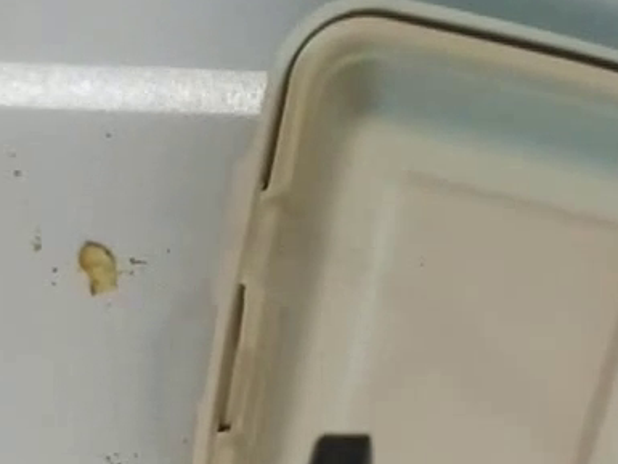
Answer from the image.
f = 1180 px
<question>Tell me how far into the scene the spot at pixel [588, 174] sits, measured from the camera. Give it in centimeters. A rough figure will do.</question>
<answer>about 35cm</answer>
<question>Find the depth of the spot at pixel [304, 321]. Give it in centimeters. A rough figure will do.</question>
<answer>about 37cm</answer>
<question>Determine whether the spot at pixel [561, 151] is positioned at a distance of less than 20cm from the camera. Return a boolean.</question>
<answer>false</answer>
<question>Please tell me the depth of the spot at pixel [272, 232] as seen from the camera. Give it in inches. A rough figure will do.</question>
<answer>about 14in</answer>
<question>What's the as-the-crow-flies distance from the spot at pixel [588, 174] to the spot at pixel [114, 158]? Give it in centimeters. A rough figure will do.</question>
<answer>about 16cm</answer>
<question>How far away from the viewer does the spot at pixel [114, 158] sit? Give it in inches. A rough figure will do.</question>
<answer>about 16in</answer>
